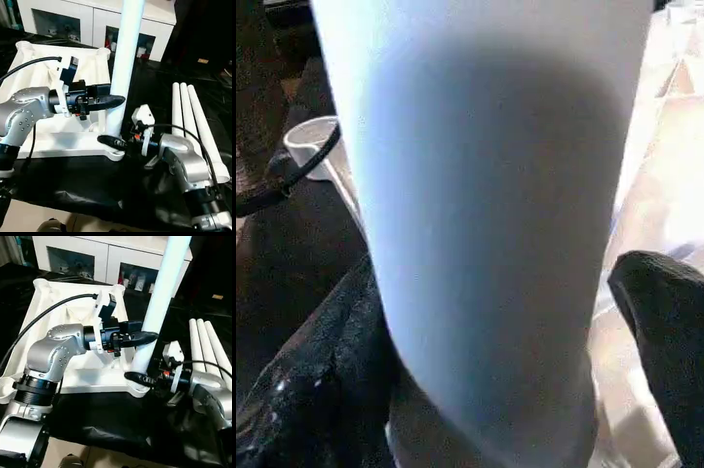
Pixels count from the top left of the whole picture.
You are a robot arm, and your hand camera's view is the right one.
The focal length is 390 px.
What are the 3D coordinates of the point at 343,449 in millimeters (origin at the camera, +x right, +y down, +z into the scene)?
(-20, 34, 61)

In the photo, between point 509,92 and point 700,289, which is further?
point 700,289

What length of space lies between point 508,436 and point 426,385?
0.02 meters

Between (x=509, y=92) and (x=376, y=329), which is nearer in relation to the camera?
(x=509, y=92)

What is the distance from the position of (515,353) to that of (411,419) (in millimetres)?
27

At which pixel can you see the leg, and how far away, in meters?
(493, 195), 0.052 meters

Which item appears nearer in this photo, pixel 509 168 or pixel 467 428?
pixel 509 168

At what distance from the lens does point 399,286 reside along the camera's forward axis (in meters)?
0.06

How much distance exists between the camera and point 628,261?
0.283ft

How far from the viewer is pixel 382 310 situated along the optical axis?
0.235ft

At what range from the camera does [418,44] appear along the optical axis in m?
0.04

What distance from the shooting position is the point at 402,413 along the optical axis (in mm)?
76

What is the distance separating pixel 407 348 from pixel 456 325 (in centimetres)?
1.2

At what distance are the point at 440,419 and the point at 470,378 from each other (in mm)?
13

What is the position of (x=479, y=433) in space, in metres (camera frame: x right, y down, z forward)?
(0.002, 0.039, 0.074)

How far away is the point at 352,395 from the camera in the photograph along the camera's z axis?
0.06 meters

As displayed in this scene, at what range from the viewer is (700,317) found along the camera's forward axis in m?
0.07

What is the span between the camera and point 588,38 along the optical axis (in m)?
0.04
